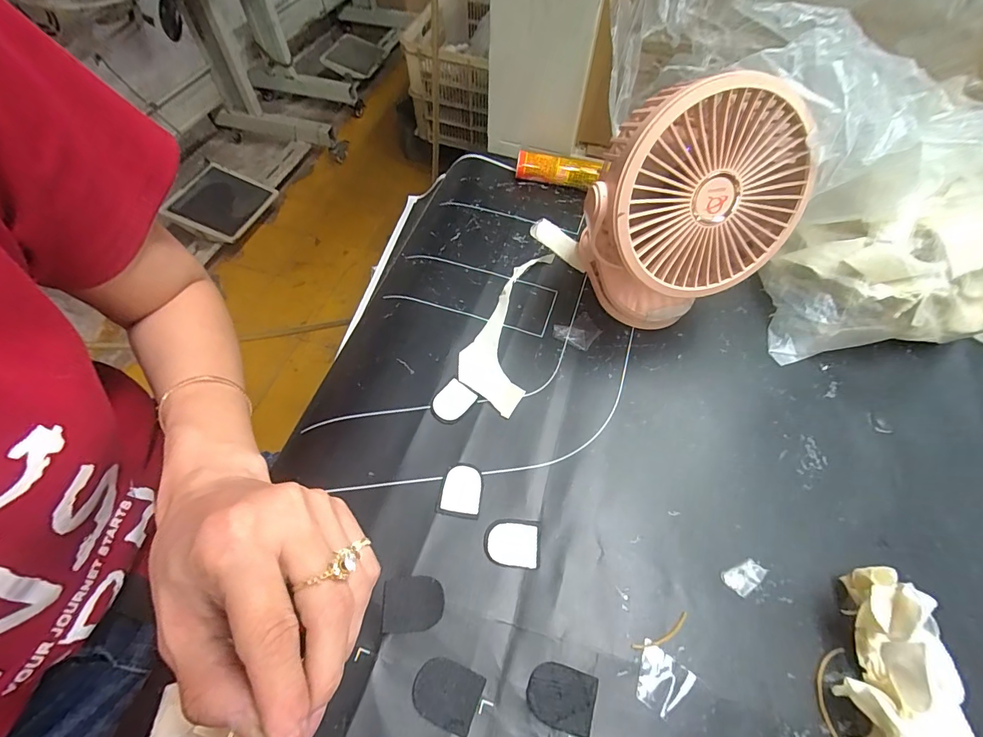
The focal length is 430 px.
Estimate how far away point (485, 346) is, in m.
0.346
